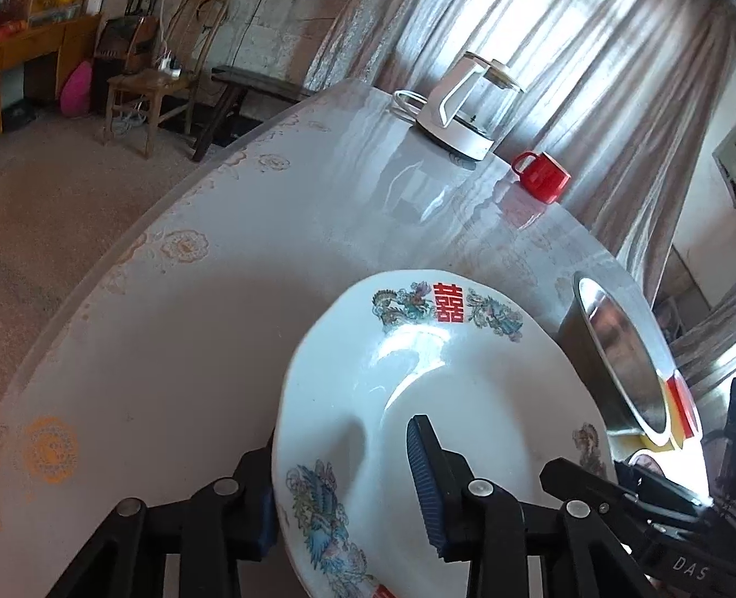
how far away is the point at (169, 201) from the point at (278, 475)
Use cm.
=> 16.4cm
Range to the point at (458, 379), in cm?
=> 15.4cm
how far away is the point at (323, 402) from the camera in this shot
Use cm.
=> 10.0cm
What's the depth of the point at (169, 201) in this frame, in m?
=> 0.163m
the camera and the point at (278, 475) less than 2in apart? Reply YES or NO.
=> NO
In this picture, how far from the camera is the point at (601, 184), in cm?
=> 133.4cm
